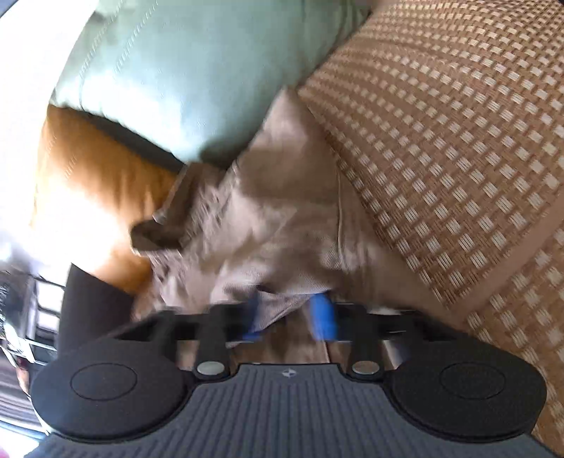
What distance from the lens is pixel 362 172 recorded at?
0.193 metres

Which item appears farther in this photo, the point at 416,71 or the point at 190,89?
the point at 190,89

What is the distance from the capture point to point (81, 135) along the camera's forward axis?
1.098ft

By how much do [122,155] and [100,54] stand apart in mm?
199

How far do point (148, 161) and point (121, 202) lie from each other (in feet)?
0.295

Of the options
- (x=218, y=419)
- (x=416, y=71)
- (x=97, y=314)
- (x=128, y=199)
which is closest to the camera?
(x=218, y=419)

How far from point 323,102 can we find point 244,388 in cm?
27.6

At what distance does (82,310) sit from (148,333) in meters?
0.749

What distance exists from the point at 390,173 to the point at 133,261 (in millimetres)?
547

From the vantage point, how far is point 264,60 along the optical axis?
29.1 centimetres

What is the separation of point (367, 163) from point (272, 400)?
18.1 cm

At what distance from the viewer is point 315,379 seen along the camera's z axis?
54mm

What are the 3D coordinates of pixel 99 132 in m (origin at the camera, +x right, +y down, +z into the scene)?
(-0.340, -0.184, 0.358)

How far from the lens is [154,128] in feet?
1.144

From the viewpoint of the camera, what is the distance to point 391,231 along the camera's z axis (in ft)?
0.525

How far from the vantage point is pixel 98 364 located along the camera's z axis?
0.048 m

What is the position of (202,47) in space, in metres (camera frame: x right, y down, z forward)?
(-0.110, -0.240, 0.260)

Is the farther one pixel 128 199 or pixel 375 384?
pixel 128 199

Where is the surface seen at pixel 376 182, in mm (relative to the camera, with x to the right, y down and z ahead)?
(64, -38, 181)

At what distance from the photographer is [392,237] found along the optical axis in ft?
0.520

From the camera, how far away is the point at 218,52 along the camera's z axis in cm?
27.1

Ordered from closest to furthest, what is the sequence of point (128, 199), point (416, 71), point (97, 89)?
point (416, 71)
point (97, 89)
point (128, 199)
